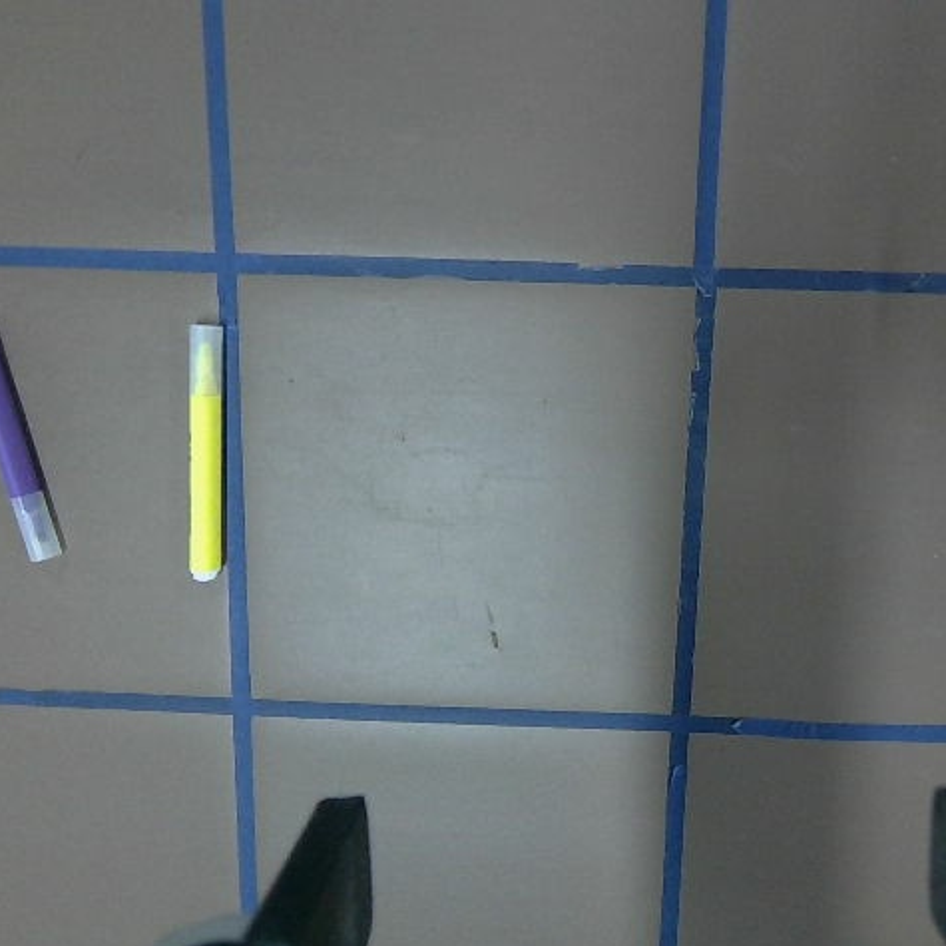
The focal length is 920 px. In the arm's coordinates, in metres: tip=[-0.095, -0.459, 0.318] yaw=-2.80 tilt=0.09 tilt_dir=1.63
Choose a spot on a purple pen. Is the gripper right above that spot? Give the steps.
Purple pen: pixel (6, 433)
Spot straight below the gripper: (611, 474)
Gap right in the image ≈ -0.310 m
Gap up in the image ≈ 0.025 m
Image right, in the arm's axes = (cos(yaw), sin(yaw)) = (cos(-2.80), sin(-2.80)) = (-0.942, -0.335)
Image up, in the arm's axes = (-sin(yaw), cos(yaw)) = (0.335, -0.942)
Move = gap right × image right + gap up × image up = -0.310 × (-0.942, -0.335) + 0.025 × (0.335, -0.942) = (0.300, 0.080) m
Goal = tip + move = (-0.095, -0.459) + (0.300, 0.080) = (0.205, -0.379) m
Length of the move = √(0.300² + 0.080²) = 0.310 m
Lined up (within 0.02 m)? 0.310 ≥ 0.02, so no
